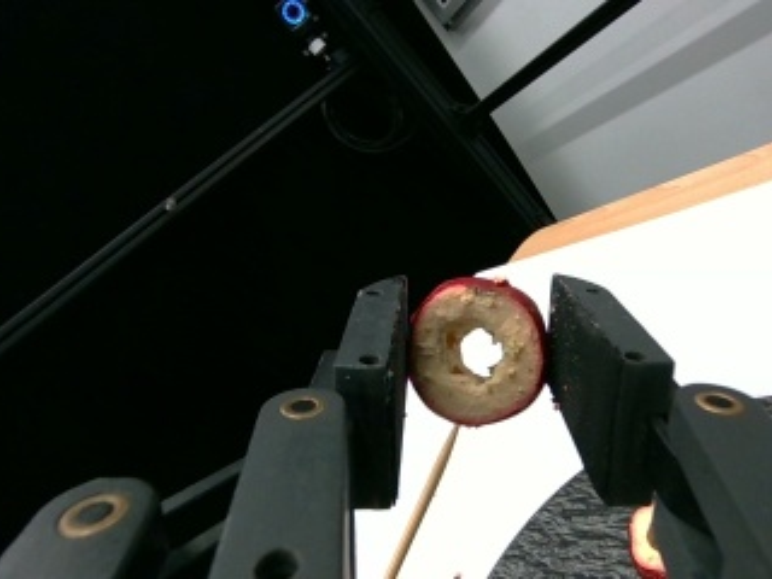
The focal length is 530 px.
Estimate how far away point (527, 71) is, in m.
1.23
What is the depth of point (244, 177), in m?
1.25
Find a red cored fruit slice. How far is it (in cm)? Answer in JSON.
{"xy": [469, 305], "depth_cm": 9.2}
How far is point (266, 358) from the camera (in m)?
1.23
